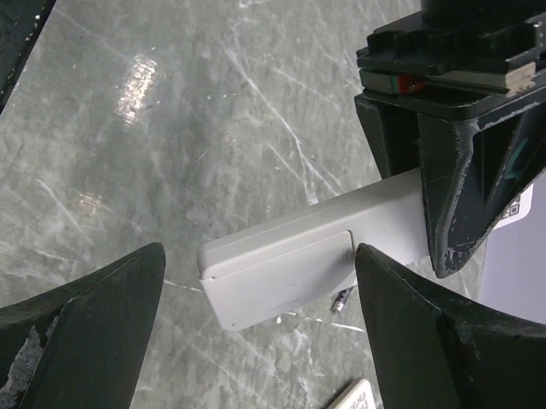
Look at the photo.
### Please report the distance between the lens and the point at <500, 170>. (in centimeters) Format: JSON
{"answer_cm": 13.4}

### Can you see whether the point at <454, 155> or the point at <333, 42> is farther from the camera? Format: JSON
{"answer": "point at <333, 42>"}

### Could you estimate how far the point at <97, 279> is from the camera (centimeters)? Format: JSON
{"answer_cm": 10.3}

### Please report the distance between the lens and the point at <249, 192>. (in centimeters) Format: JSON
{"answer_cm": 32.5}

### Find the distance between the point at <358, 366> and the camera. (in centimeters) Format: JSON
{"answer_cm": 42.1}

### Q: distance between the point at <500, 170> and the point at <454, 155> (centimeters)? Format: JSON
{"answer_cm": 3.1}

